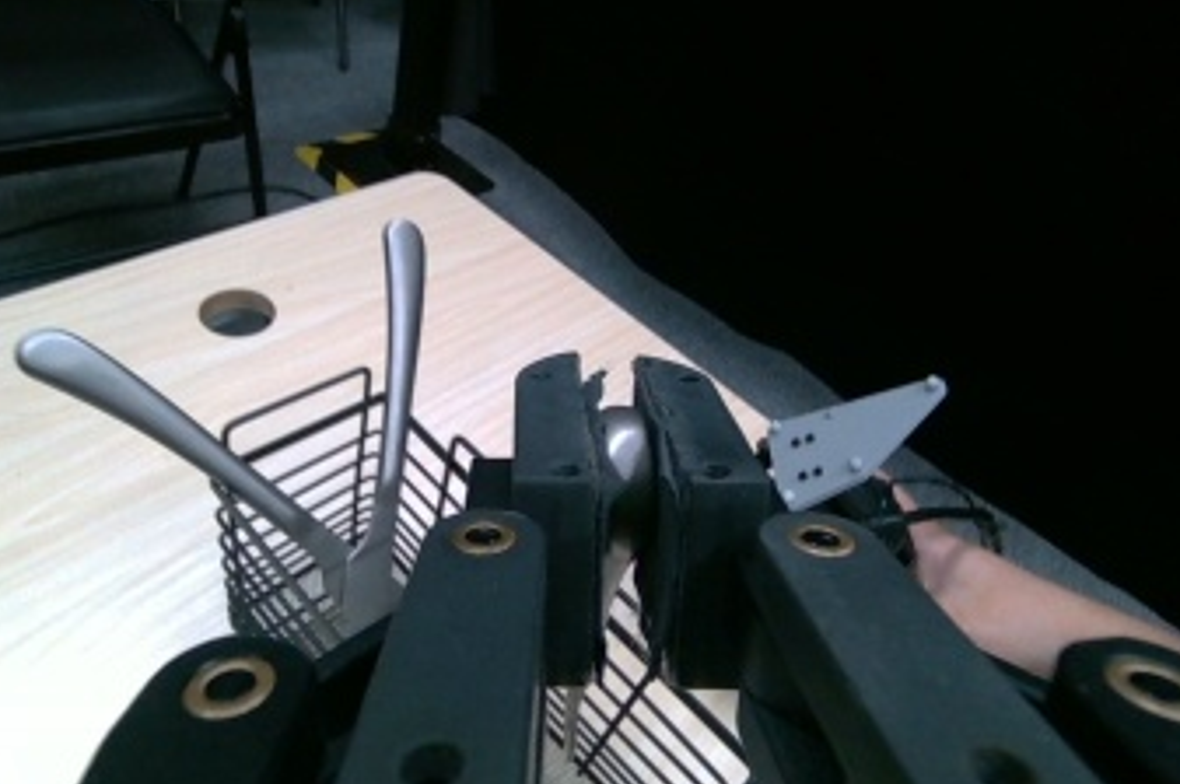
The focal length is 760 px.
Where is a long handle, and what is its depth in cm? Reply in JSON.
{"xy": [57, 358], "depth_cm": 23.5}
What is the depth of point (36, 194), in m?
1.488
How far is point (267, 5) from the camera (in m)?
2.303
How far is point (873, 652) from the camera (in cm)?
5.6
